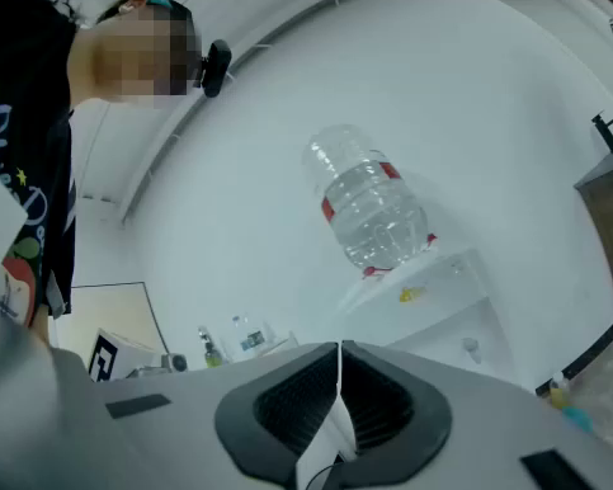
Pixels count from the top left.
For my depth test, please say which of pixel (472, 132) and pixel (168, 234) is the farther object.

pixel (168, 234)

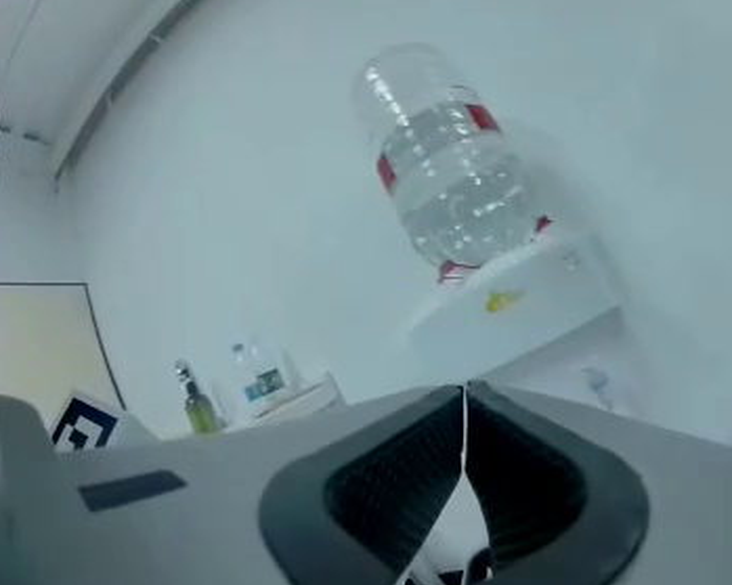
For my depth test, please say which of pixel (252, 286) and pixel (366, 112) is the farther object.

pixel (252, 286)

